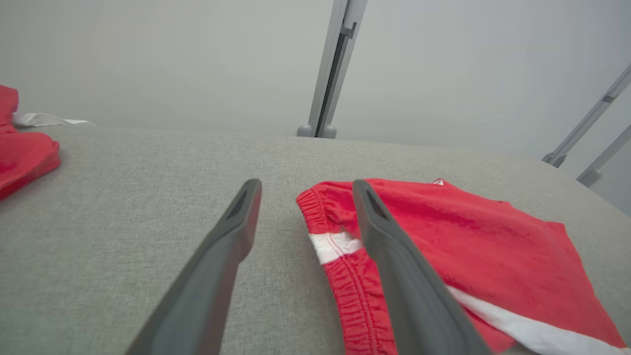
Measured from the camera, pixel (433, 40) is 585 millimeters away.
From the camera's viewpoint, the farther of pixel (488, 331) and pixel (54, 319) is pixel (488, 331).
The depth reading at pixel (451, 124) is 761 millimeters.
